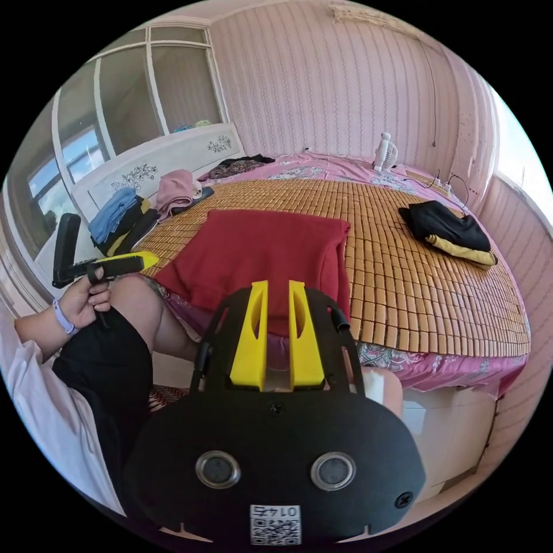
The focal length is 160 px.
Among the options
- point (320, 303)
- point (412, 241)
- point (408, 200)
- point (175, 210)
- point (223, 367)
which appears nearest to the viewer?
point (223, 367)

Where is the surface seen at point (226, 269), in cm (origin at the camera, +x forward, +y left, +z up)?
(33.5, 11.0, 2.7)

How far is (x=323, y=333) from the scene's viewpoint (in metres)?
0.076

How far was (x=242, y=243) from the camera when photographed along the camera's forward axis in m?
0.367

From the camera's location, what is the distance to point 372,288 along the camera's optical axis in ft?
0.953

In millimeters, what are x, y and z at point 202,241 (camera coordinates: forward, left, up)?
(405, 205, 111)

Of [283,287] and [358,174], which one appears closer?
[283,287]

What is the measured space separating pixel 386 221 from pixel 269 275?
0.445 m

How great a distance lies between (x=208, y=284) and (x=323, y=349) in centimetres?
30.5

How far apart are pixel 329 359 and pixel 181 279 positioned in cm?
39.2

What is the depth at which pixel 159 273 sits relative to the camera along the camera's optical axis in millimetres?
393

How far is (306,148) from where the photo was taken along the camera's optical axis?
4.742ft

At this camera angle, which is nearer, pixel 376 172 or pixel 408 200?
pixel 408 200

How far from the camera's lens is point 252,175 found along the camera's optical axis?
982 mm

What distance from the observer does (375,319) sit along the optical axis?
251 mm

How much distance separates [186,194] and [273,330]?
0.800 meters

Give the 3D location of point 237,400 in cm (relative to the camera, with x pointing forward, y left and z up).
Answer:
(4.6, 1.4, -4.1)

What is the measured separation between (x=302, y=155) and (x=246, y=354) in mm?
1879

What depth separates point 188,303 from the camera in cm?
34.6

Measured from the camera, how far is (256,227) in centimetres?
38.8

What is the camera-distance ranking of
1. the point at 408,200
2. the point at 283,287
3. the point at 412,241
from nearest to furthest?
the point at 283,287 → the point at 412,241 → the point at 408,200

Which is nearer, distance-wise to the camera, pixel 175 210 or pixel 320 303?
pixel 320 303

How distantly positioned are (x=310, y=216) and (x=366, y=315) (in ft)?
0.854
